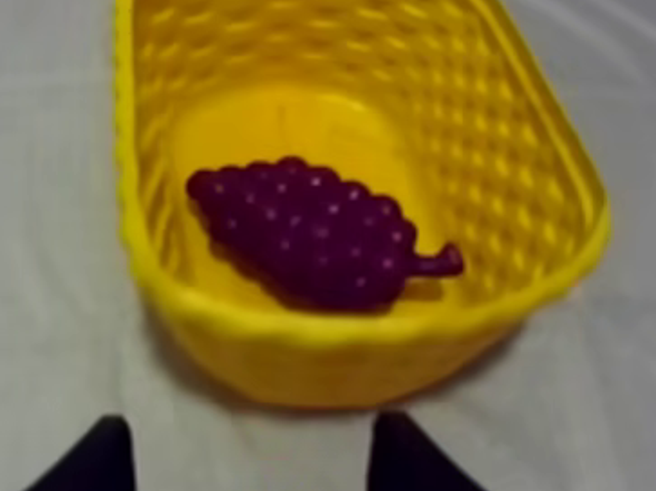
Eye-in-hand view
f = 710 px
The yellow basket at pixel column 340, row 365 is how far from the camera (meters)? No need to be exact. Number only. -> 0.23
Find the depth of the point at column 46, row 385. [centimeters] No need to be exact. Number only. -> 28
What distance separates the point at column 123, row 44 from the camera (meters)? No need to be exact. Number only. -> 0.25
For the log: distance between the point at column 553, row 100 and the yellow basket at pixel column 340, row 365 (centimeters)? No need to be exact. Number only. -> 15
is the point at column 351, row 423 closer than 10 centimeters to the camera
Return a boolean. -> false
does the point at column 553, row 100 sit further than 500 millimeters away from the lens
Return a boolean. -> false
